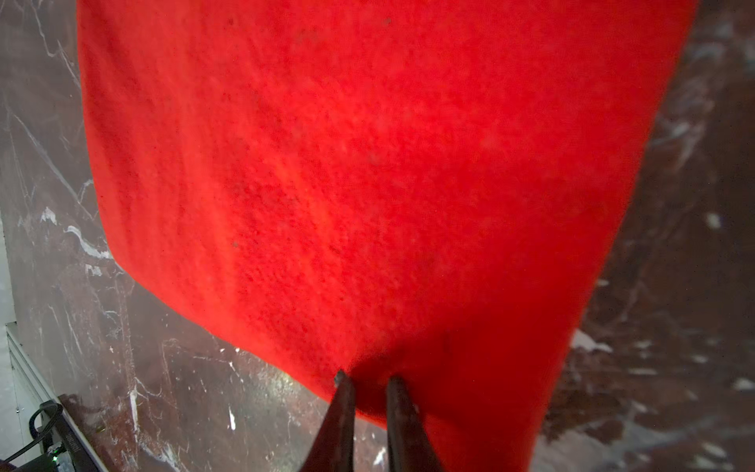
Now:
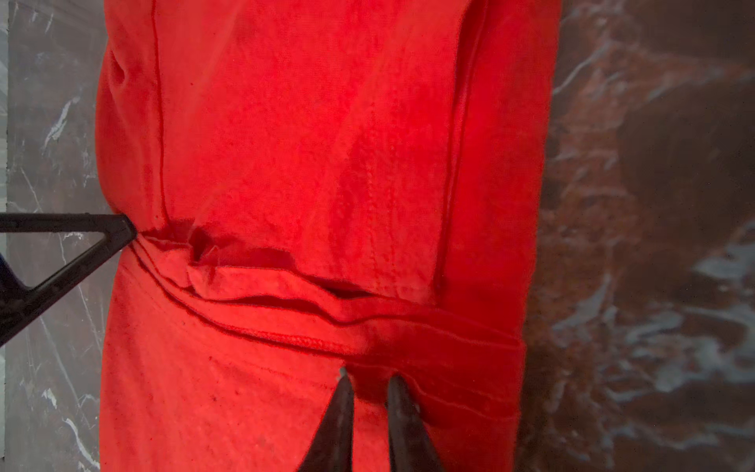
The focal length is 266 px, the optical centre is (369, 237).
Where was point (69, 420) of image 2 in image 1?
[70, 227]
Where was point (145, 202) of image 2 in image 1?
out of view
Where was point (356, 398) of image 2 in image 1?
moved
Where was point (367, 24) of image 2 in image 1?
out of view
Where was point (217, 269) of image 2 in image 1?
out of view
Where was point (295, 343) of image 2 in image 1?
out of view
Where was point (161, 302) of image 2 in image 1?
out of view
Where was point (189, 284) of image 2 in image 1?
out of view
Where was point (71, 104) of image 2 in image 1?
out of view
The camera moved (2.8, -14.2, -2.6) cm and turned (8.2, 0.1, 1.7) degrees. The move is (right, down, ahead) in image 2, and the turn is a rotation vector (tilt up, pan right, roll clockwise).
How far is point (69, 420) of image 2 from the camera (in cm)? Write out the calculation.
Same point in image 1: (70, 227)
Lens distortion: small, but non-square pixels can throw off triangulation
Estimated depth: about 27.2 cm
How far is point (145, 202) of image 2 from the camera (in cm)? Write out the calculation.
Same point in image 1: out of view, so can't triangulate
Estimated depth: about 16.1 cm
